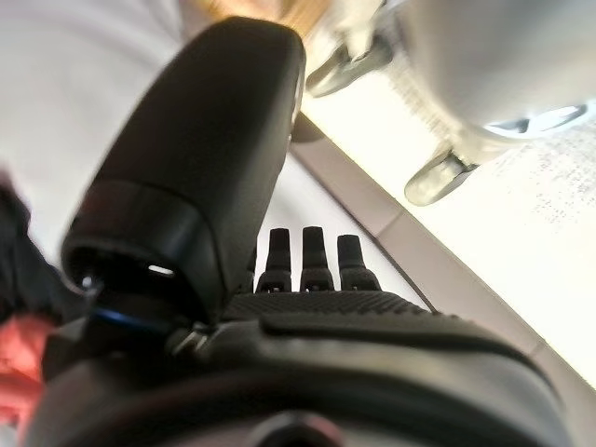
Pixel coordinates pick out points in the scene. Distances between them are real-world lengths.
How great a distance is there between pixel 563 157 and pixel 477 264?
245 mm

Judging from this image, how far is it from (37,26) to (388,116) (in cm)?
66.3

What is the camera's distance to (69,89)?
369mm

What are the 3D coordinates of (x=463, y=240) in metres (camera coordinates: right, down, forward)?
(0.396, 0.040, 0.595)

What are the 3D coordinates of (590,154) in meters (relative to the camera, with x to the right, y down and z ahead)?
(0.564, -0.121, 0.490)

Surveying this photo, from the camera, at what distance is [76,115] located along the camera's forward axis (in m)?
0.360

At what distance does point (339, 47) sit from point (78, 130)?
595 millimetres

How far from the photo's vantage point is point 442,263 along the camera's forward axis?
0.428m

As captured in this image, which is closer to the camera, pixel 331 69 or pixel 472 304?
pixel 472 304

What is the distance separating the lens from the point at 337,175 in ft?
1.523

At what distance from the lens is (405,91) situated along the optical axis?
64.7cm

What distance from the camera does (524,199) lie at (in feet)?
1.767

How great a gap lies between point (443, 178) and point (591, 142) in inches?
9.46

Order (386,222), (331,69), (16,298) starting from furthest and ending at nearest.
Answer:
(331,69)
(386,222)
(16,298)

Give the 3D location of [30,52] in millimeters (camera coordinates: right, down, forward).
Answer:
(-339, -234, 383)

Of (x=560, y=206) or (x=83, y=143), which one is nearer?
(x=83, y=143)

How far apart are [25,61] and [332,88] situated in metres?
0.584

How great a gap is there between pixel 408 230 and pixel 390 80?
408 mm

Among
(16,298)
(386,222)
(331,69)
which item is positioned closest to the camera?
(16,298)

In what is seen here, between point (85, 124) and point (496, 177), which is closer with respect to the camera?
point (85, 124)

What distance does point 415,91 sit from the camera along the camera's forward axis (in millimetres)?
638

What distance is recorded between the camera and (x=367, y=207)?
0.450 m

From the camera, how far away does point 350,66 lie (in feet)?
2.200
